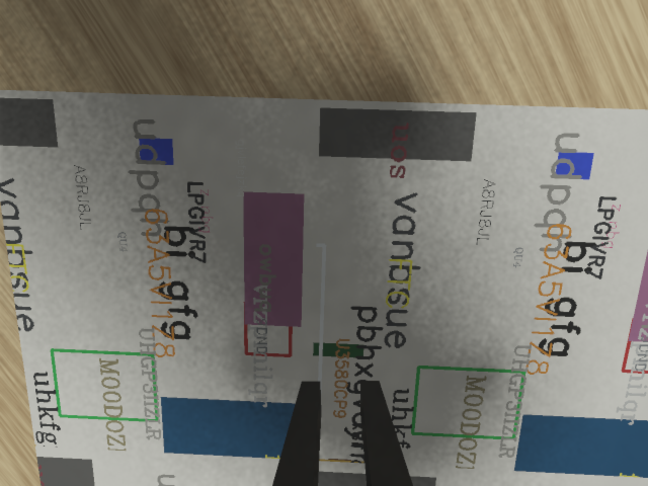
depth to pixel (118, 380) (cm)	19.7
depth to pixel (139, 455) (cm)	20.6
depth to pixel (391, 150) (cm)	16.9
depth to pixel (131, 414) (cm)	20.1
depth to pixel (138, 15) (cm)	16.1
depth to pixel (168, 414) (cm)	20.0
